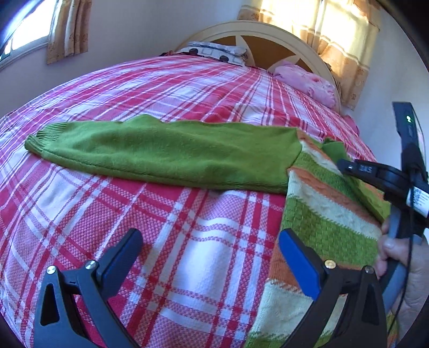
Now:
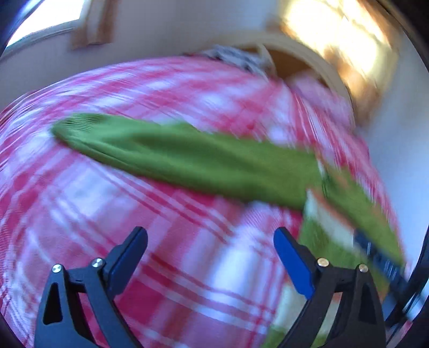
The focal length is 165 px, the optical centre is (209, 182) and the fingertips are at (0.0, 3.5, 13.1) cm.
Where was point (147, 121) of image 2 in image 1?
[115, 122]
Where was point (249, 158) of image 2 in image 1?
[221, 143]
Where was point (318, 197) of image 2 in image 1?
[302, 177]
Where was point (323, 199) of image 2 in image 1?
[308, 178]
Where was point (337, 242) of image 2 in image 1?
[330, 223]
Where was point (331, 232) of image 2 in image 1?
[320, 213]
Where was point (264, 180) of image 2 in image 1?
[239, 165]
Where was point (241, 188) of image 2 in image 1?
[212, 177]
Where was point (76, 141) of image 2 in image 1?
[45, 151]
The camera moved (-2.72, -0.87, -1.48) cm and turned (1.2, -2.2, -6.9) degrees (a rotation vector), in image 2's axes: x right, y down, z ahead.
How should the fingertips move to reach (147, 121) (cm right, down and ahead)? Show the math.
Match in image 1: (115, 122)
Lens distortion: too large to triangulate
Depth by eye ~ 20.6 cm
Right of the camera ~ -8.7 cm
Down from the camera ~ -8.6 cm
From the fingertips = (right, down, depth) - fingertips = (-8.7, -8.6, 20.6) - (0.0, 3.5, 13.1) = (-8.7, -12.1, 7.5) cm
Between the fingers? no
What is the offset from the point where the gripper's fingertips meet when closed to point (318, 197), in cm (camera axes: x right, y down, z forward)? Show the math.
Match in image 1: (302, 177)
Lens distortion: too large to triangulate
Depth by eye ~ 19.3 cm
Right of the camera ~ 15.1 cm
Down from the camera ~ 2.0 cm
From the fingertips = (right, down, depth) - fingertips = (15.1, 2.0, 19.3) - (0.0, 3.5, 13.1) = (15.1, -1.5, 6.2) cm
Between the fingers? no
